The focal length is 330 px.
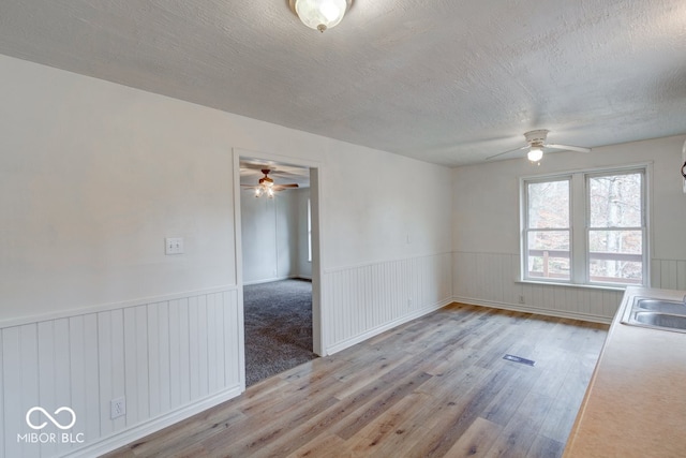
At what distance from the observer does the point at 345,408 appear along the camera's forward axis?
2.57 meters

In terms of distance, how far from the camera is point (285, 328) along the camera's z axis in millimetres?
4508

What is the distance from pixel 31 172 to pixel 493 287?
568cm

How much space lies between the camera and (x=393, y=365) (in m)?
3.32

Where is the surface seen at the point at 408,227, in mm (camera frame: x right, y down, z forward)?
(979, -16, 4840)

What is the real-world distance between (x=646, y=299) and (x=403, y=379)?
6.46ft

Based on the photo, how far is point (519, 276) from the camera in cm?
514

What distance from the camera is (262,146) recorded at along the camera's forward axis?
9.85ft

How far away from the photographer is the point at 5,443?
1790mm

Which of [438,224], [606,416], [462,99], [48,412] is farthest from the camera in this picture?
[438,224]

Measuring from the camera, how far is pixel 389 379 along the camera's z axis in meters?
3.04

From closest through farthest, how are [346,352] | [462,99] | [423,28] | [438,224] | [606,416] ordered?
[606,416] → [423,28] → [462,99] → [346,352] → [438,224]

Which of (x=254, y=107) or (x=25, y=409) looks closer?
(x=25, y=409)

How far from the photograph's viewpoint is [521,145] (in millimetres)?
4102

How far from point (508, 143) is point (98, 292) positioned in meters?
4.35

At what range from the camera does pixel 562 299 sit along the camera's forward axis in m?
4.76

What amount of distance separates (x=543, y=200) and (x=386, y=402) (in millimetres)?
4054

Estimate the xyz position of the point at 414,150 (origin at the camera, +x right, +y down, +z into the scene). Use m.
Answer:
(0.95, -1.04, 4.35)

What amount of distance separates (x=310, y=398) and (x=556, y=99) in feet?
10.3

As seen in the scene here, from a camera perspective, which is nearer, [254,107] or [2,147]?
[2,147]

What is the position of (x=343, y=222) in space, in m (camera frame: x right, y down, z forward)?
(0.01, -0.08, 3.81)

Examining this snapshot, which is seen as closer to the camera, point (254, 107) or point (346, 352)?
point (254, 107)

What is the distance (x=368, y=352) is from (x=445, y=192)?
3.20 meters
